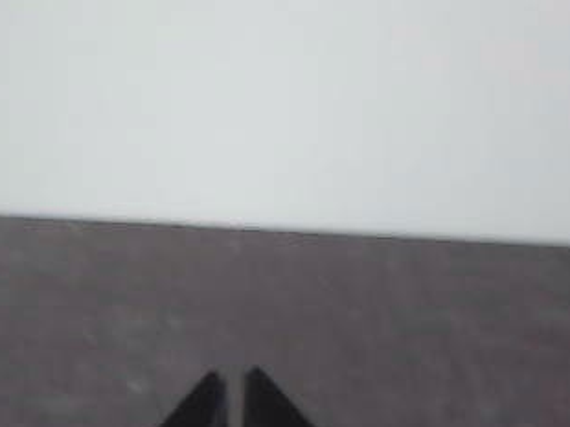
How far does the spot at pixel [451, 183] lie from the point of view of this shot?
0.739 m
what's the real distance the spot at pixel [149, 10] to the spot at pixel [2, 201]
0.217 m
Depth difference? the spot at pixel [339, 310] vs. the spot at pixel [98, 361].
0.096 m
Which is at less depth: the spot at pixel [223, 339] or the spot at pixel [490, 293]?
the spot at pixel [223, 339]
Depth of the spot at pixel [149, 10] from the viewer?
0.662 m
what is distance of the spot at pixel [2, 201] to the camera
0.721 m
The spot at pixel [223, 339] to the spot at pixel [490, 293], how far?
0.230 m
